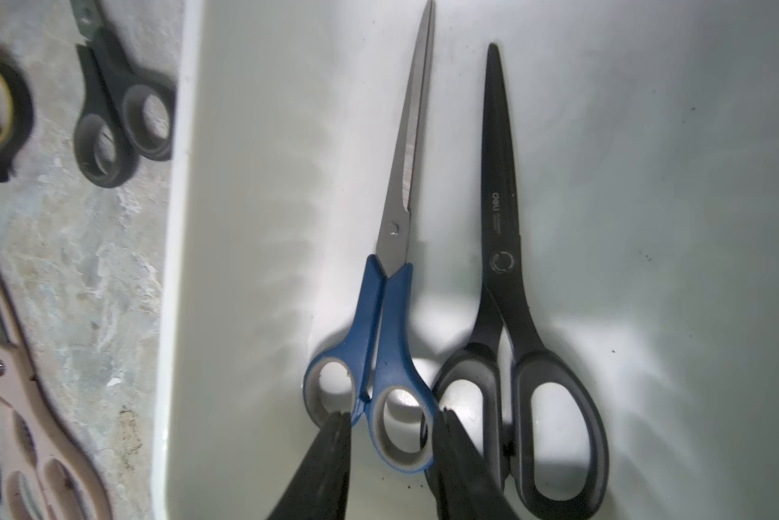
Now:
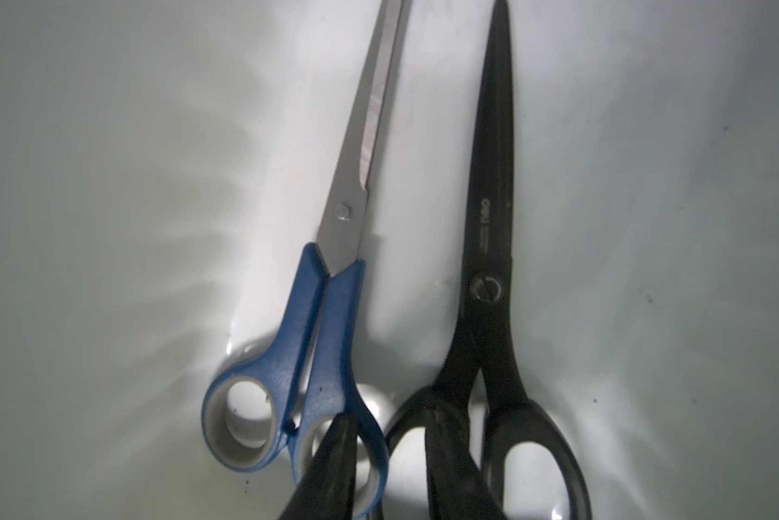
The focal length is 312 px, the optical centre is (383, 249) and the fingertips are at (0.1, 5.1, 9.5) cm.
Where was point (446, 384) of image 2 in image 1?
[476, 342]
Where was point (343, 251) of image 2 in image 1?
[395, 258]
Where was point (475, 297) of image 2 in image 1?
[494, 268]
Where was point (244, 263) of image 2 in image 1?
[322, 262]
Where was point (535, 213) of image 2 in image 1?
[536, 199]
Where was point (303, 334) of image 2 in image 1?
[371, 323]
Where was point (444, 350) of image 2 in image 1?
[474, 315]
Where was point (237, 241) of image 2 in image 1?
[315, 245]
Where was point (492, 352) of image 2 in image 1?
[511, 312]
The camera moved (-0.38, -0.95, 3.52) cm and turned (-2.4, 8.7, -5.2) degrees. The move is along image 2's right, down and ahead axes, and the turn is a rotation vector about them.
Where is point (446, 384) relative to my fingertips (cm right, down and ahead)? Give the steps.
Same point in image 1: (476, 342)
Lens distortion: small
Corrected for the turn = (476, 342) rotated by (2.4, -8.7, 5.2) degrees = (418, 331)
Shift in y = 331 - 384 = -53 px
Pixels from centre = 331 - 249 = 82 px
Depth = (focal length * move down - pixels from centre * move ahead) / shift = (312 * (-0.95) - 82 * 3.52) / (-53) = (-296.4 - 288.64) / (-53) = -585.04 / (-53) = 11.0 cm
Right of the camera: about 2.2 cm
Down from the camera: about 4.4 cm
From the fingertips = (right, down, depth) - fingertips = (2.2, 4.4, 11.0) - (0.1, 5.1, 9.5) = (2.1, -0.7, 1.5) cm
Between the fingers? no
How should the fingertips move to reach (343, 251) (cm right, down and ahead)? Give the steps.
Same point in image 1: (395, 258)
Lens distortion: small
Corrected for the turn = (395, 258) rotated by (2.4, -8.7, 5.2) degrees = (347, 244)
Shift in y = 244 - 251 = -7 px, too small to triangulate
Depth: about 9.9 cm
Right of the camera = (x - centre x) * depth / focal length = (343 - 383) * 9.9 / 312 = -1.3 cm
Down from the camera = (y - centre y) * depth / focal length = (251 - 249) * 9.9 / 312 = 0.1 cm
From the fingertips = (right, down, depth) - fingertips = (-1.3, 0.1, 9.9) - (0.1, 5.1, 9.5) = (-1.4, -5.0, 0.4) cm
Between the fingers? no
